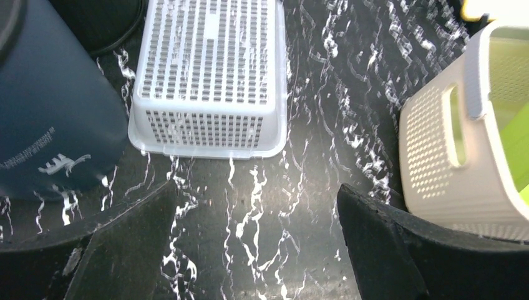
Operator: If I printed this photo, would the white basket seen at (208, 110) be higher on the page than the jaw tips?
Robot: yes
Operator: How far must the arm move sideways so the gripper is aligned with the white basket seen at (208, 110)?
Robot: left by 0.069 metres
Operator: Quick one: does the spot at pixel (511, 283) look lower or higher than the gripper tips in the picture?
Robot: lower
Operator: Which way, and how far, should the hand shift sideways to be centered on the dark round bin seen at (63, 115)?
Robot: left by 0.202 metres
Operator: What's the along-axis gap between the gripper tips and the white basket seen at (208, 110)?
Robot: 0.197 metres
